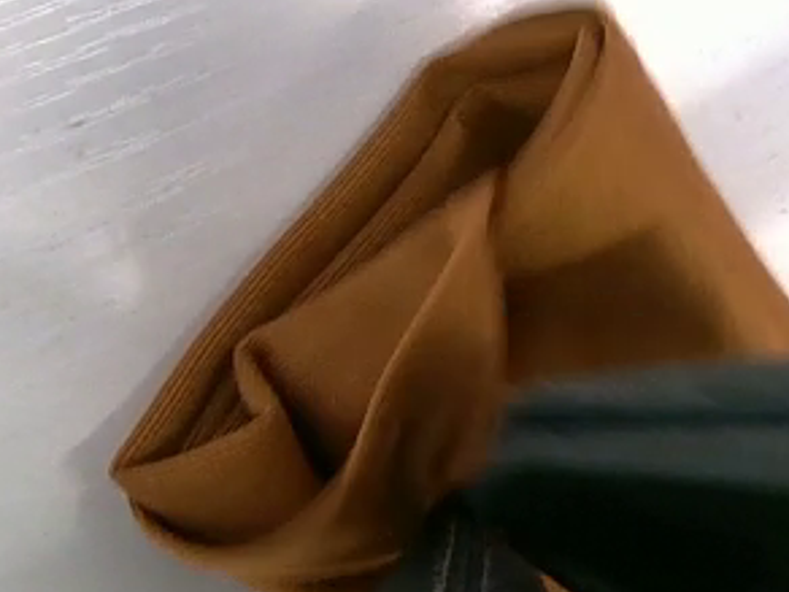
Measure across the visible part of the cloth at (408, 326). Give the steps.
True span ~ 9.4 cm
Edge pixels: (123, 488), (698, 163)
Apparent span = sqrt((698 - 123)**2 + (488 - 163)**2) = 660 px
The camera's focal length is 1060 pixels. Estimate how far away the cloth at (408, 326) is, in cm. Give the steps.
Depth = focal length * true span / apparent span = 1060 * 9.4 / 660 = 15.1 cm
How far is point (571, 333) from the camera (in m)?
0.161
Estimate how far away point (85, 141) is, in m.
0.121
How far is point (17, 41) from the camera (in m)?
0.114
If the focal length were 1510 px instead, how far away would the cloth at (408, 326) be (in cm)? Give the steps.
Depth = focal length * true span / apparent span = 1510 * 9.4 / 660 = 21.5 cm
